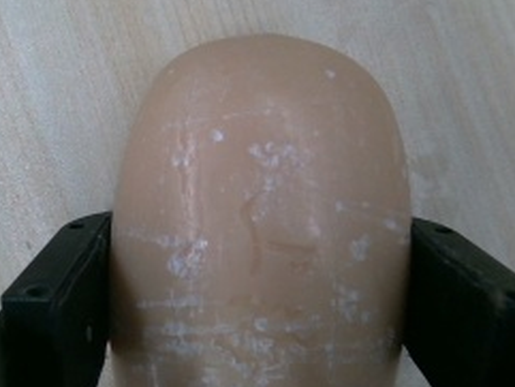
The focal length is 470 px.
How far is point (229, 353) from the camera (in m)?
0.07
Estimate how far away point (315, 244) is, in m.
0.07
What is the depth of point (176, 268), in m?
0.07
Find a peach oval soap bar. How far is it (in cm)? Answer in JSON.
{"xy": [261, 217], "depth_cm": 6.9}
